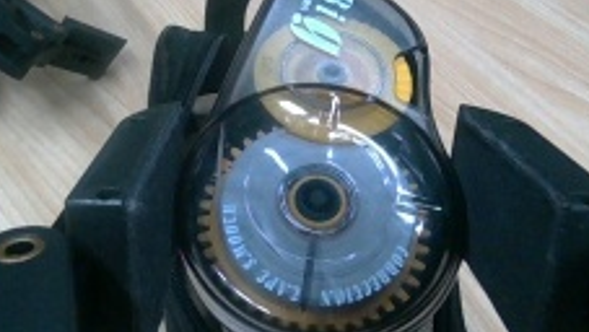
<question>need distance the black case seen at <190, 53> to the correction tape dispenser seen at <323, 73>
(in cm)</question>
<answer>12.6cm.</answer>
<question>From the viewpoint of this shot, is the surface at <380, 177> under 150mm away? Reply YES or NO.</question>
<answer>YES.</answer>
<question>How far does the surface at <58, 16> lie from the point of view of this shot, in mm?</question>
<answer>310mm.</answer>
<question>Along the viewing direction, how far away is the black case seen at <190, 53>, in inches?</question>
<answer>8.3in.</answer>
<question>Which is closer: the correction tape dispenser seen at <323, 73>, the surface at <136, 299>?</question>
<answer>The surface at <136, 299>.</answer>
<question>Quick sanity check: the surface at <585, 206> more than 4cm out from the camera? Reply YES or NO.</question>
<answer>YES.</answer>
